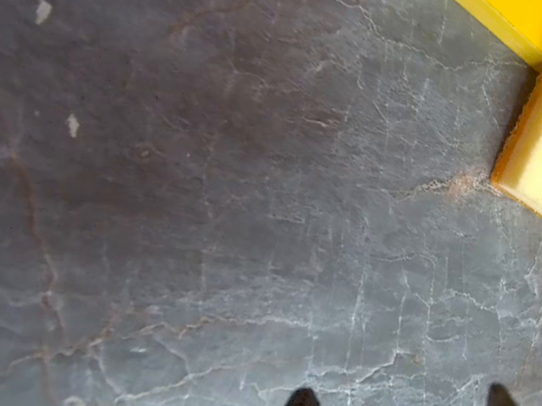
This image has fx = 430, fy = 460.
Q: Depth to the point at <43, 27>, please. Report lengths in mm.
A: 137 millimetres.
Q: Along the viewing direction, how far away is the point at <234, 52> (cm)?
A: 15.0 centimetres.
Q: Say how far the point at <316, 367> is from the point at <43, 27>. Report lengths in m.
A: 0.129 metres.
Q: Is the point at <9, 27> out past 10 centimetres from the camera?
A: Yes.
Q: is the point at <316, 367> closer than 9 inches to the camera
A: Yes.
